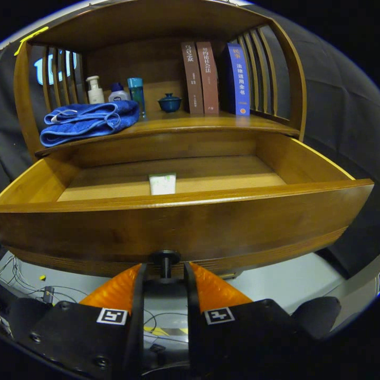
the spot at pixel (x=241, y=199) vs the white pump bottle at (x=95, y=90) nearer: The spot at pixel (x=241, y=199).
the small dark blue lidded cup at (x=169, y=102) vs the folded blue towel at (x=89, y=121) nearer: The folded blue towel.
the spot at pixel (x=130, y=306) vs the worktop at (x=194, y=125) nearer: The spot at pixel (x=130, y=306).
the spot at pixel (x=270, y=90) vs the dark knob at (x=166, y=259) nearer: The dark knob at (x=166, y=259).
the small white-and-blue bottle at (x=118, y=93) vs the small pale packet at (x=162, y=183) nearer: The small pale packet.
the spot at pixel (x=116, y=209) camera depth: 4.2 inches.
